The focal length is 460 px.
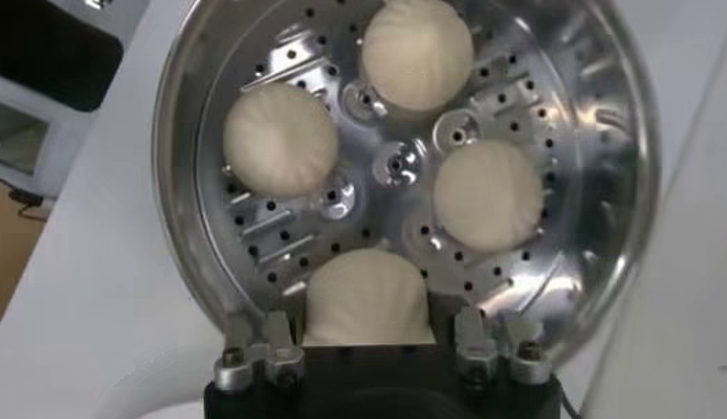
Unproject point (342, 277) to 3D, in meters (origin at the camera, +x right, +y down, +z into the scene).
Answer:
(-0.011, 0.035, 0.234)

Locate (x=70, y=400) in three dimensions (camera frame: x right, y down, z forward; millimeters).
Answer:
(-292, 190, 444)

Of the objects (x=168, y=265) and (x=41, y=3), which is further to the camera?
(x=41, y=3)

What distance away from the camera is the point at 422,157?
319mm

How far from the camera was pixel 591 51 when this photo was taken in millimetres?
284

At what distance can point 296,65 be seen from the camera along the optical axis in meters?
0.322

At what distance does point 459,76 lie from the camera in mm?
285

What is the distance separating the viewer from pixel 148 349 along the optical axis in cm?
45.3

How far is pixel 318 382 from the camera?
0.478 feet

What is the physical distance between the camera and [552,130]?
317mm

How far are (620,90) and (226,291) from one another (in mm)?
270

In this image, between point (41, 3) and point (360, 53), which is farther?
point (41, 3)

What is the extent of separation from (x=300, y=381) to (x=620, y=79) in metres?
0.253

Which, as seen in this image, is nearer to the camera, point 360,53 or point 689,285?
point 360,53

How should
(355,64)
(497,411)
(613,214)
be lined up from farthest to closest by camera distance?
(355,64)
(613,214)
(497,411)

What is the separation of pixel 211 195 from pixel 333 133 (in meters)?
0.097

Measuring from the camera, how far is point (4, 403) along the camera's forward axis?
0.437m

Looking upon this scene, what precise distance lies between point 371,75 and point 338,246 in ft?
0.396

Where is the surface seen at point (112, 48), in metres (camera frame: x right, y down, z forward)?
(-0.523, -0.333, 0.927)

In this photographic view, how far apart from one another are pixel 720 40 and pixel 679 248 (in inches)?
9.63

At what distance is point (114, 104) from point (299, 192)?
27.7 cm

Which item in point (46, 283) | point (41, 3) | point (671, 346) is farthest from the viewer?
point (41, 3)

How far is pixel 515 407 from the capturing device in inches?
5.40
